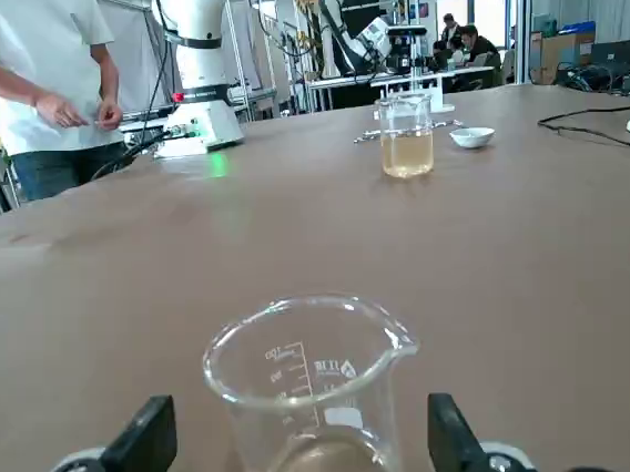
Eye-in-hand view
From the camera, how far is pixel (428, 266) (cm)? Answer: 32.2 centimetres.
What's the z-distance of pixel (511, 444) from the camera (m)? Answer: 0.165 metres.
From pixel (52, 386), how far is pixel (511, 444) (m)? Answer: 0.245 metres.
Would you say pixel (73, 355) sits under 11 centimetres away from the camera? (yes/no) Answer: No.
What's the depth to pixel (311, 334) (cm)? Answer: 17.1 centimetres.
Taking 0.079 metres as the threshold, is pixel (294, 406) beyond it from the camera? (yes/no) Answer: Yes.
